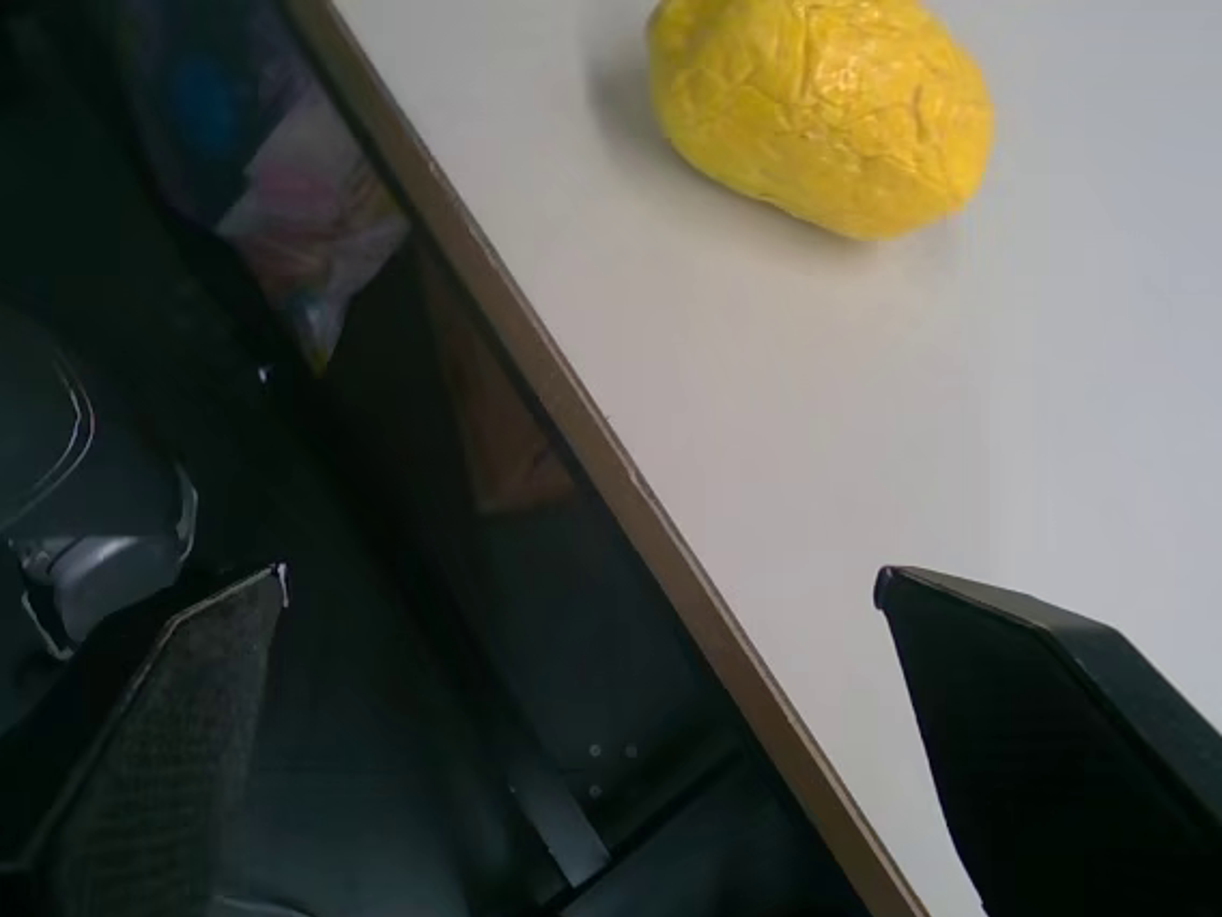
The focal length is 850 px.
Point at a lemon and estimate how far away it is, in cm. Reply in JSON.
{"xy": [842, 113], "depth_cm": 17.5}
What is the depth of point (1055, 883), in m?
0.071
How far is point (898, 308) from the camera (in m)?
0.215
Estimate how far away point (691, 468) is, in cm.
18.7
